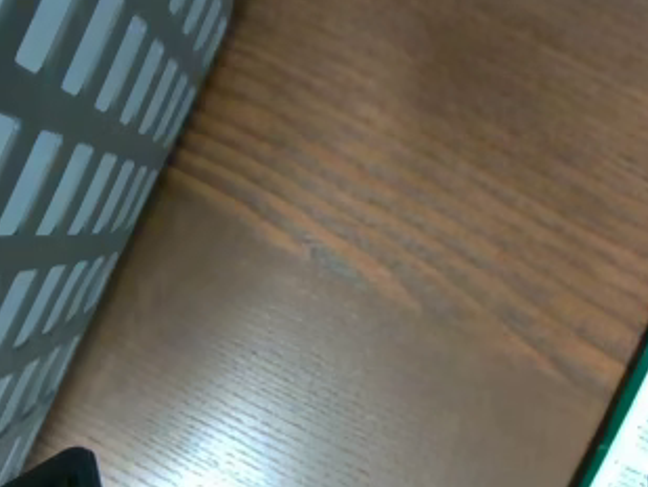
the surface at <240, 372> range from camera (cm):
32.6
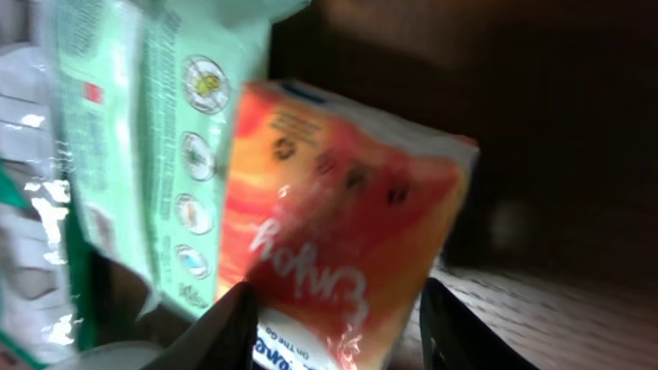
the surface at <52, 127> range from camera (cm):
13.4
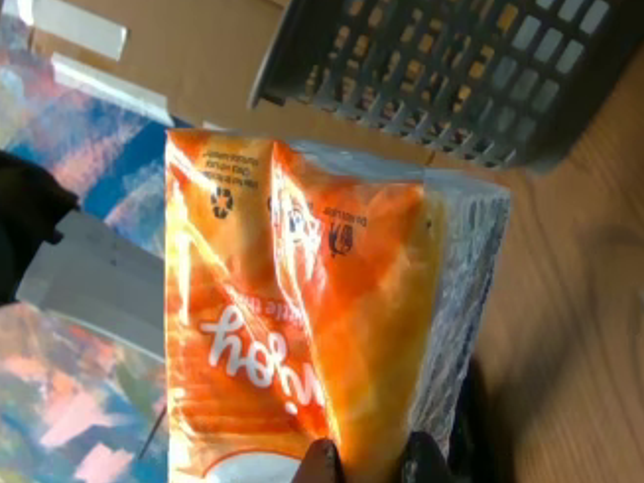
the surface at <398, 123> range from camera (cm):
56.4
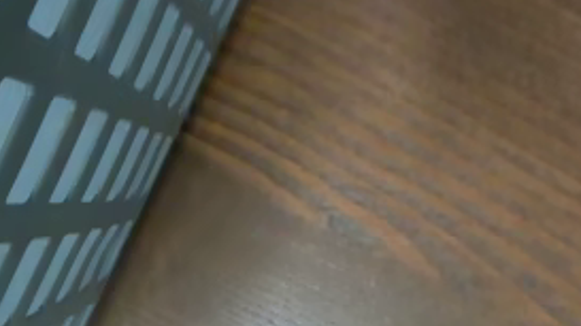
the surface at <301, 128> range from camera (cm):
32.9
